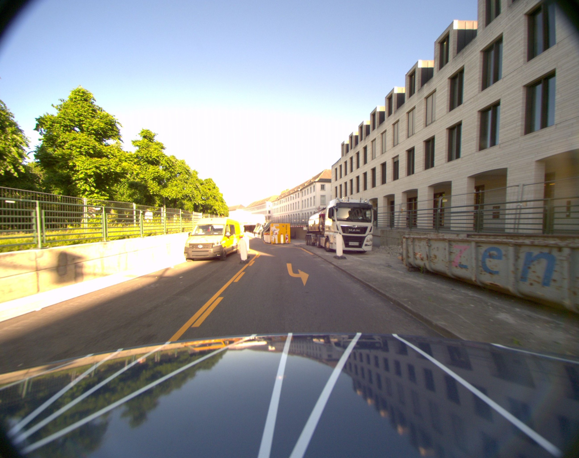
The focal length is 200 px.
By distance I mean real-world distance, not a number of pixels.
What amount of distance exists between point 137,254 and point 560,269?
38.8ft

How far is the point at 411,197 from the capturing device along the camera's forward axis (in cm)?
2388

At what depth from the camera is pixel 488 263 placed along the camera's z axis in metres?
4.22

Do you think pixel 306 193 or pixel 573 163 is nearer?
pixel 573 163

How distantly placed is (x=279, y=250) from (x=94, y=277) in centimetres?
1205

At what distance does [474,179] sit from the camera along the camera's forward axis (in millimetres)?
13764

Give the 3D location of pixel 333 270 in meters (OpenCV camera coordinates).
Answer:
(1.70, 1.58, 8.13)

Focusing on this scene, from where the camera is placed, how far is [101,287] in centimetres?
608

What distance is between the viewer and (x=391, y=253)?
12429 mm

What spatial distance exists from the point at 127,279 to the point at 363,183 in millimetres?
29332

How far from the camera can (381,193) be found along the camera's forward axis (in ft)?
81.7

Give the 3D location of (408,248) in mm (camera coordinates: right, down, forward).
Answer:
(4067, 606, 7031)

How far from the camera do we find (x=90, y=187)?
15.0 metres

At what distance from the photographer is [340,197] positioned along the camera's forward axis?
3939cm

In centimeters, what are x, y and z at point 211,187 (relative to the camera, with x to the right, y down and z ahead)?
(-1588, -882, 4081)

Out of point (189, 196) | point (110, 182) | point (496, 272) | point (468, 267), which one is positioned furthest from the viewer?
point (189, 196)

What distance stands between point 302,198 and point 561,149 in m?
61.2

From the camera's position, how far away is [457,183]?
576 inches

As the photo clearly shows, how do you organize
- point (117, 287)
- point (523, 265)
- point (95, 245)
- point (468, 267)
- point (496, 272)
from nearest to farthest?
point (523, 265) < point (496, 272) < point (468, 267) < point (117, 287) < point (95, 245)

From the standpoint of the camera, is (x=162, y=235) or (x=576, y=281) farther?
(x=162, y=235)

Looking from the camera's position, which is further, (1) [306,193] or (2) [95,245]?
(1) [306,193]

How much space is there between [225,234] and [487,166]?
16.4 meters

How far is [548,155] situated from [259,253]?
16811 millimetres
